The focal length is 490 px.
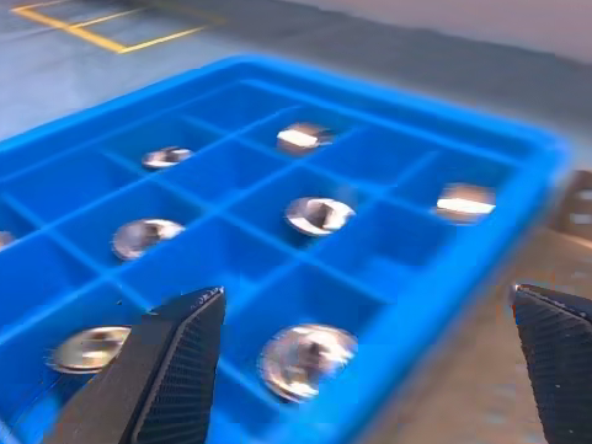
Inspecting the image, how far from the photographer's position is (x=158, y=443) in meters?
0.065

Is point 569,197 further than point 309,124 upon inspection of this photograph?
No

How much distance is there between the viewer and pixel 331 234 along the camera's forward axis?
0.733 ft

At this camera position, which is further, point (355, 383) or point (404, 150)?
point (404, 150)

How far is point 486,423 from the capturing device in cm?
18.9

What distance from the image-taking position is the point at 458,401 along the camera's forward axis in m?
0.197

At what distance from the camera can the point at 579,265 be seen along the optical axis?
0.261 m

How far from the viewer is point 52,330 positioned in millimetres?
188

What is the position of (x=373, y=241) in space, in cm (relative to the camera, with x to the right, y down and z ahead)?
(4.0, 1.0, 25.3)

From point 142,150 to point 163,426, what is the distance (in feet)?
0.877

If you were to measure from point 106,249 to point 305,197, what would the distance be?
0.354 ft

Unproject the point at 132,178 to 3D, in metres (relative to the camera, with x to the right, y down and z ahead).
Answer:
(-0.093, -0.024, 0.280)

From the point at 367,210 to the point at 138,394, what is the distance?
0.607 feet

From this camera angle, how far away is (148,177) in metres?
0.260

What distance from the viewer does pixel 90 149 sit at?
28.6 centimetres

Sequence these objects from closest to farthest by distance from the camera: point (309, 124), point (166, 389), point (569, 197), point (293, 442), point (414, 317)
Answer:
point (166, 389), point (293, 442), point (414, 317), point (569, 197), point (309, 124)

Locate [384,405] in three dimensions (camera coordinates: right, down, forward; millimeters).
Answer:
(28, 59, 152)

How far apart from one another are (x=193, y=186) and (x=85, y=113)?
7.5cm

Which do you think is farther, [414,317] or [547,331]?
[414,317]

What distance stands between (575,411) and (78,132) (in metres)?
0.276

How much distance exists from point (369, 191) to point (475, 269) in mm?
80

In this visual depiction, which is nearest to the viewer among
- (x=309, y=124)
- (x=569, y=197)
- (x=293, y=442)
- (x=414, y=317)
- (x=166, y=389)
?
(x=166, y=389)

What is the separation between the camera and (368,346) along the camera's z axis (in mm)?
150
